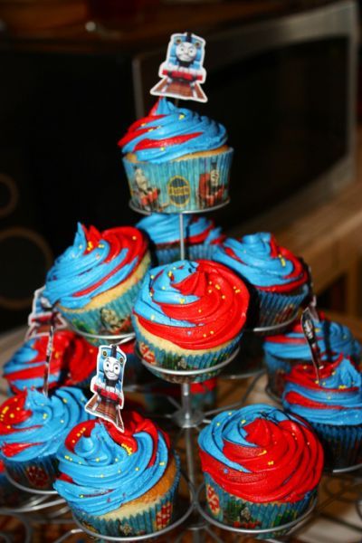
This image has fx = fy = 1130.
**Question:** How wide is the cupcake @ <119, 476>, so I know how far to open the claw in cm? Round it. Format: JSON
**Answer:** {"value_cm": 7}

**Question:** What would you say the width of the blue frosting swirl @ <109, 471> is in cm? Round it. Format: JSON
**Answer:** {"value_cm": 7}

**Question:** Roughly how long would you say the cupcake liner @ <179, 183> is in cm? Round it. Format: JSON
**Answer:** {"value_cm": 6}

